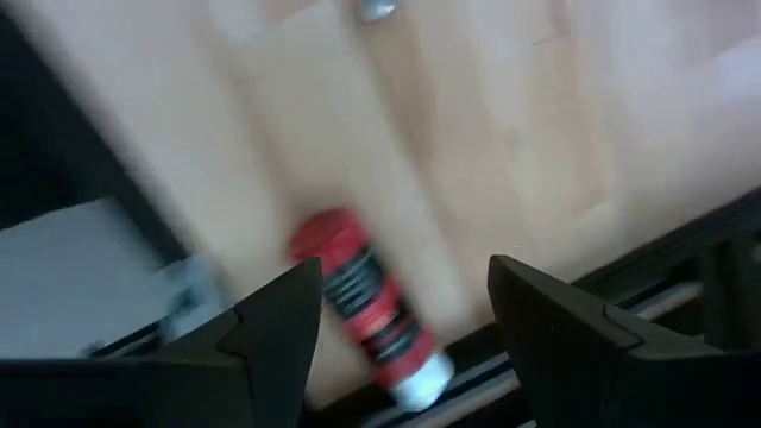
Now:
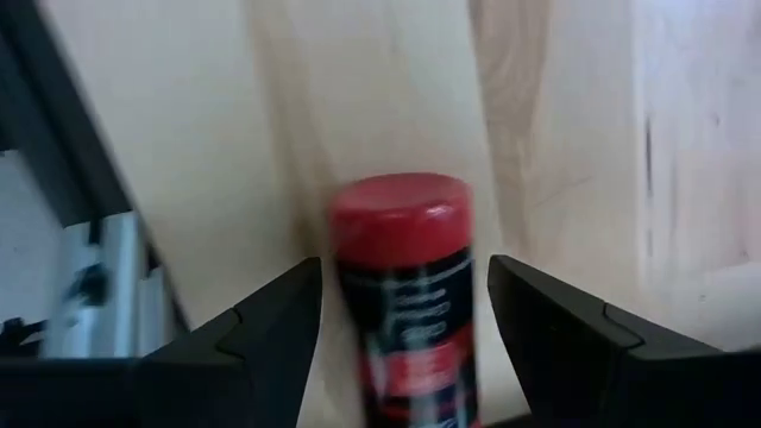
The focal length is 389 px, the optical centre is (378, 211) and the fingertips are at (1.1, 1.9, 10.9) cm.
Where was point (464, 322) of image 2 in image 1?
[384, 283]
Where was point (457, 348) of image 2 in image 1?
[388, 297]
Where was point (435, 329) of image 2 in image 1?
[368, 295]
